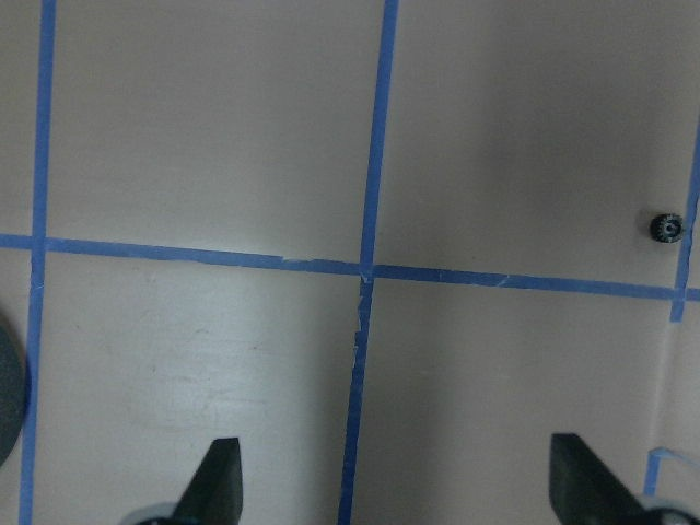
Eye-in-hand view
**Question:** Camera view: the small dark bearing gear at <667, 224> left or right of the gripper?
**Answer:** right

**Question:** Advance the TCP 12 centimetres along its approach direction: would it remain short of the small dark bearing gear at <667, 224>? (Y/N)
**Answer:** Y

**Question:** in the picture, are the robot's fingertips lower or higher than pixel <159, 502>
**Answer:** higher

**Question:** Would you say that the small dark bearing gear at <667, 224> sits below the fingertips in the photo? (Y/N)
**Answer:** N

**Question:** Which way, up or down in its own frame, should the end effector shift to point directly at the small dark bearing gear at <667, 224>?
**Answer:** up

